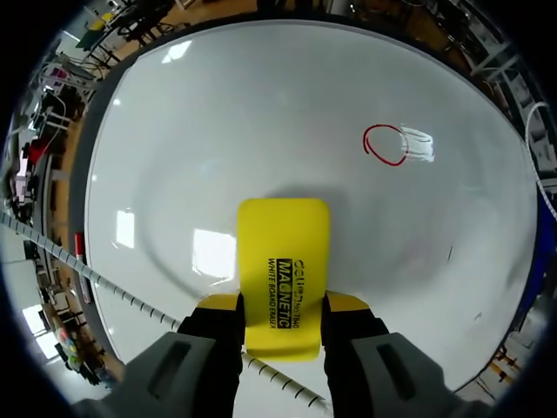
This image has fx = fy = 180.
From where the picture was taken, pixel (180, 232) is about 13.3 centimetres away.
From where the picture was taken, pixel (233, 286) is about 12.9 centimetres away.
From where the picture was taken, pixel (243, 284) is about 8.7 centimetres away.
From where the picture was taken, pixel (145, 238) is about 13.7 centimetres away.
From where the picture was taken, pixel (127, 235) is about 13.9 centimetres away.
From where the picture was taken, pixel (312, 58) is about 12.1 centimetres away.
